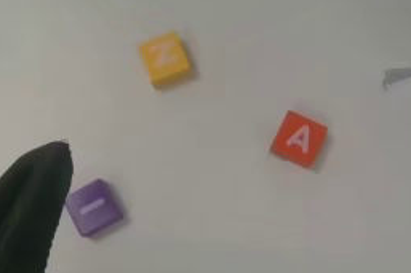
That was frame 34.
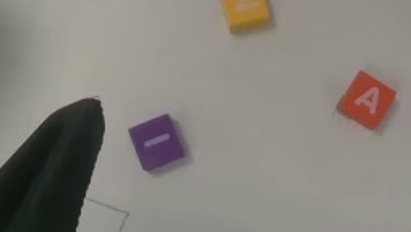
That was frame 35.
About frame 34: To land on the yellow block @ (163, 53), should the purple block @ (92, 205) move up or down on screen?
up
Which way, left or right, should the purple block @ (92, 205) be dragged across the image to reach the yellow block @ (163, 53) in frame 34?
right
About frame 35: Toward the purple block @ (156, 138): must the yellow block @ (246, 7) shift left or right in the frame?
left
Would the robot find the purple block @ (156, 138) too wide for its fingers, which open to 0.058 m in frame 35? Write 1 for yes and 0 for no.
0
